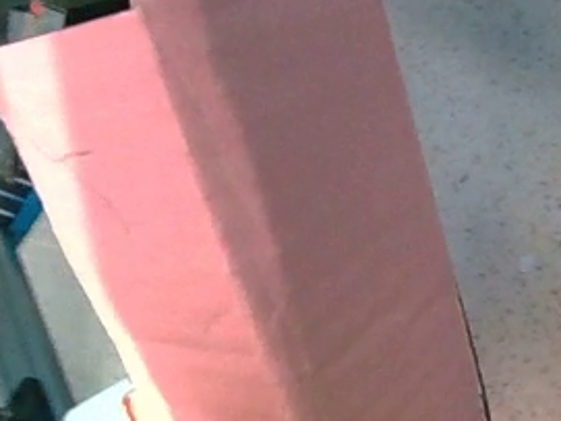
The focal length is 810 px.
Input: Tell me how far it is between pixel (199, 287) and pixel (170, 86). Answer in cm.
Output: Measured point to point, pixel (199, 287) and pixel (170, 86) are 2.0 centimeters apart.
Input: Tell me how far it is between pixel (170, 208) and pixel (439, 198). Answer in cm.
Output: Measured point to point, pixel (170, 208) and pixel (439, 198) are 35.7 centimeters apart.
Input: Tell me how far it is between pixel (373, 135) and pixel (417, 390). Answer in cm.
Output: Measured point to point, pixel (373, 135) and pixel (417, 390) are 2.9 centimeters apart.
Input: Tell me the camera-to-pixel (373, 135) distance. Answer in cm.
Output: Pixel (373, 135) lies at roughly 7.9 centimeters from the camera.
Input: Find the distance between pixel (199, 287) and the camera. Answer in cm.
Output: The distance between the lens and pixel (199, 287) is 7.9 centimeters.
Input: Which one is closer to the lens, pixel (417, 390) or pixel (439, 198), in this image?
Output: Of the two, pixel (417, 390) and pixel (439, 198), the one nearest the camera is pixel (417, 390).
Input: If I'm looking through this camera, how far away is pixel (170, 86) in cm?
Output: Looking through the camera, pixel (170, 86) is about 7.0 centimeters away.
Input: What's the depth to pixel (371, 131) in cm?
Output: From the viewpoint of this photo, pixel (371, 131) is 7.8 centimeters away.
